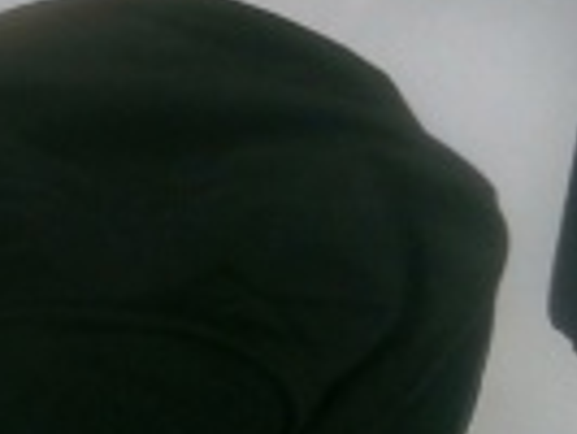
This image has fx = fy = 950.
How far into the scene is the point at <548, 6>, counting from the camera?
37.9 centimetres
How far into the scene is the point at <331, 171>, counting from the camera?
24.1 centimetres
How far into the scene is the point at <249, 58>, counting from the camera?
26.0 centimetres
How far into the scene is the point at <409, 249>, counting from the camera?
23.5 centimetres
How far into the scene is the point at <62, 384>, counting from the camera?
20.5 centimetres
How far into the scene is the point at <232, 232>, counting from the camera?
23.2 centimetres
